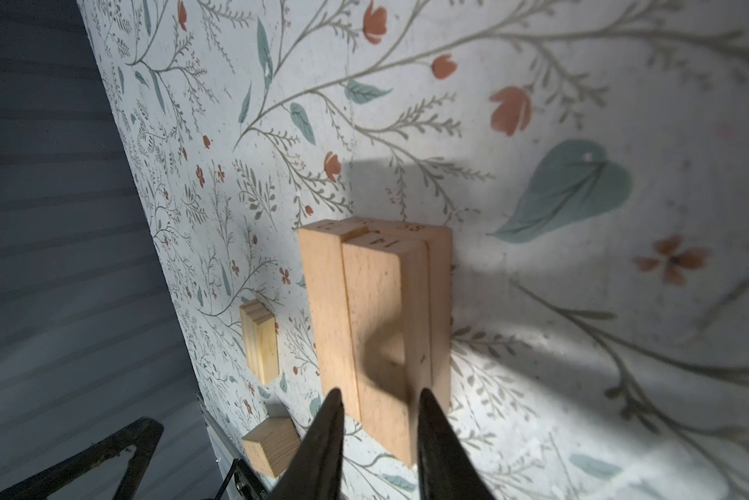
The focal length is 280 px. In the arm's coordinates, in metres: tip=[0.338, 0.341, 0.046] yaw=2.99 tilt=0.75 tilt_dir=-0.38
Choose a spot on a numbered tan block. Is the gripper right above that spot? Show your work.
Numbered tan block: pixel (257, 320)
Spot straight below the gripper: (386, 395)
Gap right in the picture ≈ -0.139 m
Gap up in the picture ≈ -0.038 m (measured parallel to the ground, though from here the point appears above the landing spot)
Picture right, in the arm's axes = (cos(yaw), sin(yaw)) = (cos(2.99), sin(2.99)) = (-0.989, 0.151)
Picture up, in the arm's axes = (-sin(yaw), cos(yaw)) = (-0.151, -0.989)
Move = gap right · picture right + gap up · picture up = -0.139 · (-0.989, 0.151) + (-0.038) · (-0.151, -0.989) = (0.143, 0.017) m
Target = tip + move = (0.338, 0.341) + (0.143, 0.017) = (0.481, 0.358) m
Length of the move = √(0.143² + 0.017²) = 0.144 m
Lined up (within 0.02 m)? 0.144 ≥ 0.02, so no
